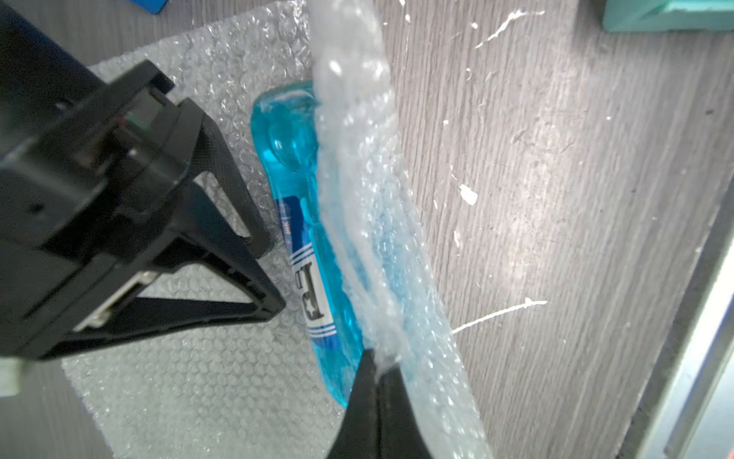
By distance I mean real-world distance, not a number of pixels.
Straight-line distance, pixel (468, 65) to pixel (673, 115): 3.8 inches.
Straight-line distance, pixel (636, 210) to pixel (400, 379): 5.7 inches.
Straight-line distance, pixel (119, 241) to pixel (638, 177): 8.5 inches.
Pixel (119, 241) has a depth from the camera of 3.2 inches.
